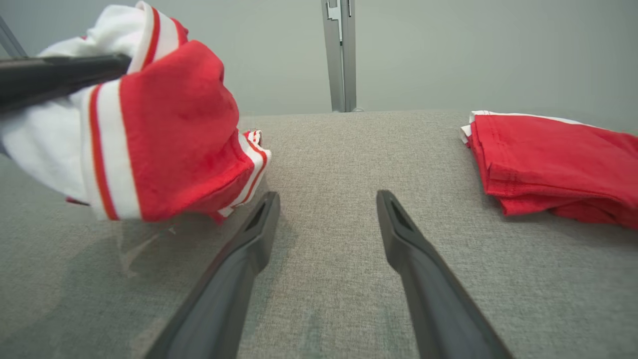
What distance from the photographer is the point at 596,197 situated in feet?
0.52

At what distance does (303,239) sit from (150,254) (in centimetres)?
13.1

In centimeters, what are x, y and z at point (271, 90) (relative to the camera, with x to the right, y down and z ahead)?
(-13.3, -24.1, 68.6)

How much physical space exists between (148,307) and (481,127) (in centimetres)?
33.6

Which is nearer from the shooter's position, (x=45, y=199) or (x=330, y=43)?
(x=45, y=199)

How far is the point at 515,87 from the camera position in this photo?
0.57 m

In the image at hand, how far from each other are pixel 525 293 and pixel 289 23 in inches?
25.30

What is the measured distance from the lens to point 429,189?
0.731 feet

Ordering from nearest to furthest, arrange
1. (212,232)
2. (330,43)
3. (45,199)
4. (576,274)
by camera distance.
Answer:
(576,274) → (212,232) → (45,199) → (330,43)

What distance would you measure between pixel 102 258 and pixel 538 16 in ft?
2.60

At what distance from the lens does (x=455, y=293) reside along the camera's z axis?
6.3cm

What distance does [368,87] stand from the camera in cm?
63.9

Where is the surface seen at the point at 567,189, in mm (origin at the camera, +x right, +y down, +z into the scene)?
(167, 8, 160)

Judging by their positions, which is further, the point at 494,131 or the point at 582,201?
the point at 494,131

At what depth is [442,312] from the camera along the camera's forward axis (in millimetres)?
61

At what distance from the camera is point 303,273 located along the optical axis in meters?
0.17

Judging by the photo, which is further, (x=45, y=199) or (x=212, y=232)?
(x=45, y=199)

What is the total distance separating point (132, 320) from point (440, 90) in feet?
2.29

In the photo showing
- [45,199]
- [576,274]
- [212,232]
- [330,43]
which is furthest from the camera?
[330,43]

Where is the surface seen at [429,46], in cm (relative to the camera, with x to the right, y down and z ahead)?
(25.2, -30.0, 55.7)

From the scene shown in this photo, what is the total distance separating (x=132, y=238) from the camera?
0.22m

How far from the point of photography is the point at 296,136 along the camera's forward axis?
0.33 metres

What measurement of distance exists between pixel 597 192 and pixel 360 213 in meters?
0.16
